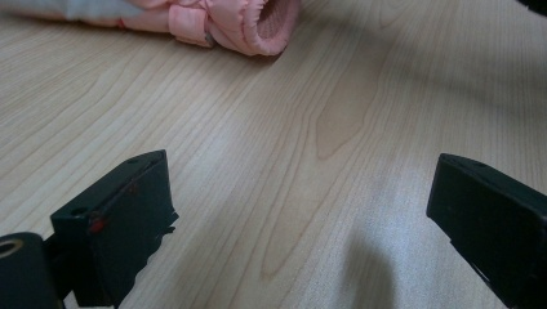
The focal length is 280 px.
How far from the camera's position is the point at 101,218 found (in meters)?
0.06

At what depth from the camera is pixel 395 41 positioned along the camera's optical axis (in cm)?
19.2

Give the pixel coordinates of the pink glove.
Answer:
(258, 22)

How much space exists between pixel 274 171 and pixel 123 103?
0.289 feet

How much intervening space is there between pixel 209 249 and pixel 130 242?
41mm

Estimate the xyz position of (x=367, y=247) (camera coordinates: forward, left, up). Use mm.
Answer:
(111, -37, -37)

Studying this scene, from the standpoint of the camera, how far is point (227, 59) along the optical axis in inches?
6.73

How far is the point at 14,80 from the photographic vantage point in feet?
0.50

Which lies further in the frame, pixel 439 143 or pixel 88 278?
pixel 439 143

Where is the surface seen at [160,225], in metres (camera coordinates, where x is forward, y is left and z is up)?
(0.085, 0.034, -0.022)

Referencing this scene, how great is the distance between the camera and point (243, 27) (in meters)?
0.15

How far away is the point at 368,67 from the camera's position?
17.4 cm

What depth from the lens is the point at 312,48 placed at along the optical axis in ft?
0.60

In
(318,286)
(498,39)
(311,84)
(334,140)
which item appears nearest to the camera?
(318,286)

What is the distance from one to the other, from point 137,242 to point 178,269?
0.04 metres

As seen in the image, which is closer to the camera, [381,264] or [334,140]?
[381,264]

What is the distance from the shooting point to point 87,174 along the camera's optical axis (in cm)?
12.2
